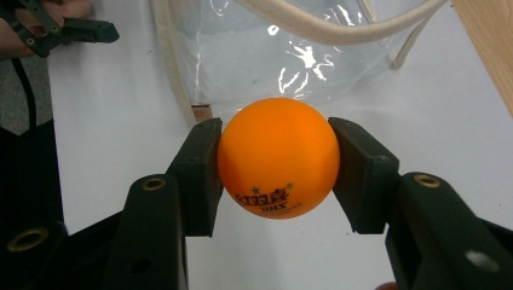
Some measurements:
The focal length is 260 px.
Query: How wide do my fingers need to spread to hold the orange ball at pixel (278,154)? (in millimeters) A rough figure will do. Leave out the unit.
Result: 42
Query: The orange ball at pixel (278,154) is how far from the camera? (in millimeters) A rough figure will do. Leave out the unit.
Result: 83
